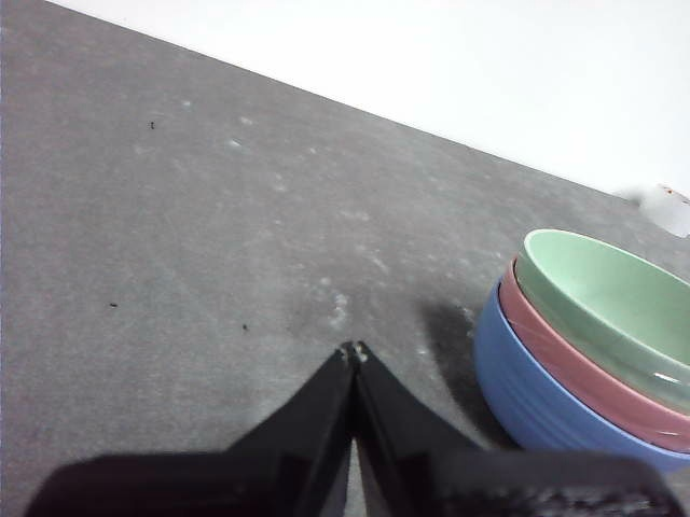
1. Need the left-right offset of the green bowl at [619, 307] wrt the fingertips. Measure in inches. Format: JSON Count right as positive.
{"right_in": 7.6}
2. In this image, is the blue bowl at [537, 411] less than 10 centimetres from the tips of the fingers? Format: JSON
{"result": false}
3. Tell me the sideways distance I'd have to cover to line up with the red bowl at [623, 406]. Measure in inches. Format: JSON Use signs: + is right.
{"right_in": 5.1}
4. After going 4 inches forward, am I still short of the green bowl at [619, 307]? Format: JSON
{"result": true}
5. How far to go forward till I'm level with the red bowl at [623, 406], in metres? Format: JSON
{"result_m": 0.083}
